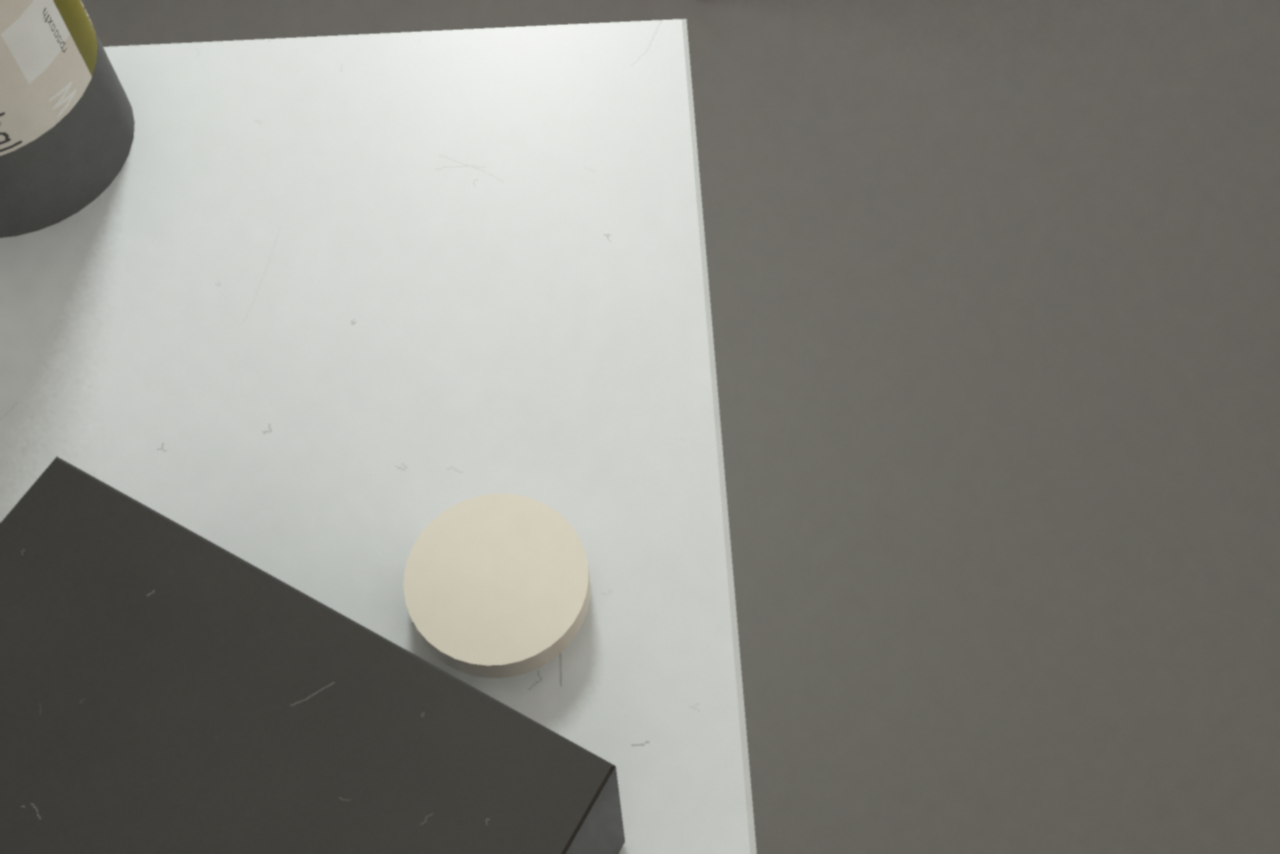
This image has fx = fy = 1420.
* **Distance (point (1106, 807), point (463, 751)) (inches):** 40
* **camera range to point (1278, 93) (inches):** 63
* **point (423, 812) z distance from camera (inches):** 13
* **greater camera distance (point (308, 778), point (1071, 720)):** point (1071, 720)
